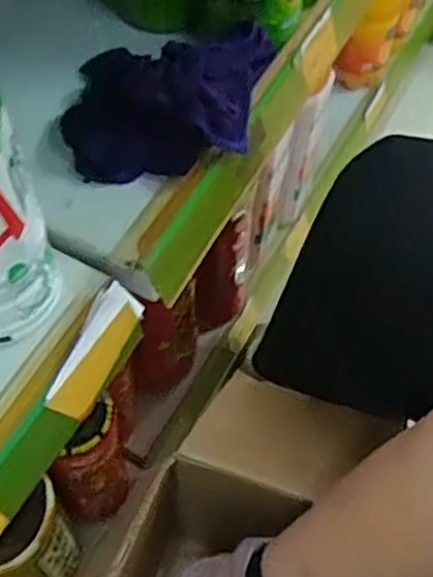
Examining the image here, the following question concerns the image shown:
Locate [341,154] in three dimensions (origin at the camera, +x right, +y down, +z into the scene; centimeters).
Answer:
(19.2, -20.6, 107.1)

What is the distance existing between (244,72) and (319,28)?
0.12 m

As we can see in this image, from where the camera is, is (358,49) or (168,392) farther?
(358,49)

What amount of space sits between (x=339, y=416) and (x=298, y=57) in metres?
0.30

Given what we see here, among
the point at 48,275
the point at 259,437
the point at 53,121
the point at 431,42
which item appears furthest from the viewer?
the point at 431,42

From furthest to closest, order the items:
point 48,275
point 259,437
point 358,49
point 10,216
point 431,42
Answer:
point 431,42, point 358,49, point 259,437, point 48,275, point 10,216

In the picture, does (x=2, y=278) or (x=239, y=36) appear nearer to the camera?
(x=2, y=278)

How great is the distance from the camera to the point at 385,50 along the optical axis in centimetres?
93.8

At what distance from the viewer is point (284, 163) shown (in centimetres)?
69.2

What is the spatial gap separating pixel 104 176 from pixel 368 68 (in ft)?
2.03

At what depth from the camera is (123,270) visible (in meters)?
0.40

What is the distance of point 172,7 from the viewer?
1.601 ft

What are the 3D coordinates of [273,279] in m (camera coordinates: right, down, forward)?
(0.067, -0.010, 0.824)

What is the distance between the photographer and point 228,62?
1.393 ft

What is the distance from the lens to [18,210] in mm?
294

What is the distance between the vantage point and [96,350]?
1.216 feet

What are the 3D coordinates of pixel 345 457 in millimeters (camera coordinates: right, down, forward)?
(112, 147, 606)

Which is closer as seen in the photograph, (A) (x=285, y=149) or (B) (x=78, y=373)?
(B) (x=78, y=373)

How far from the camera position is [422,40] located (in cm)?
128.7

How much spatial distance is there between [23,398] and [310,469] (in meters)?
0.32

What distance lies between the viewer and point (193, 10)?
0.48 metres

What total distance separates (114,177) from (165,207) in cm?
4.0

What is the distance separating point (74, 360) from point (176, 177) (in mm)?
129
